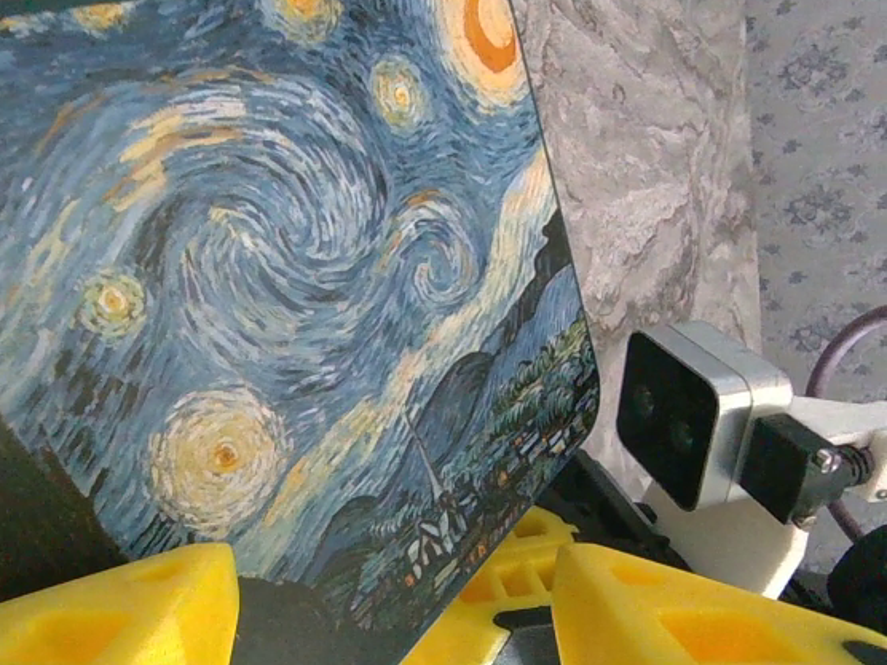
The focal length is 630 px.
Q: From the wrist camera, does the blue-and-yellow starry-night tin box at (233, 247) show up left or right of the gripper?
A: Going by the photo, left.
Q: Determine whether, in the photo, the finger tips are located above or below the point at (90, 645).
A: In the photo, the finger tips are above the point at (90, 645).
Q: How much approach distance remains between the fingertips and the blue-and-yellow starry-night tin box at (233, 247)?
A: The blue-and-yellow starry-night tin box at (233, 247) is 0.019 meters ahead.
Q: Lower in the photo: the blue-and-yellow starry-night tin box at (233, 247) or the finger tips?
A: The finger tips are lower in the photo.
